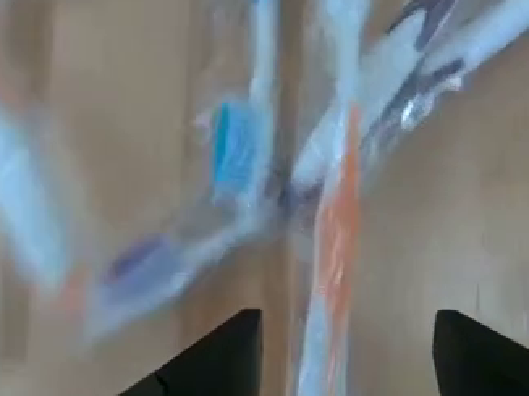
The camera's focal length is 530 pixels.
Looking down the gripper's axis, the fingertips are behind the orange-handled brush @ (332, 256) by 1.7 inches.
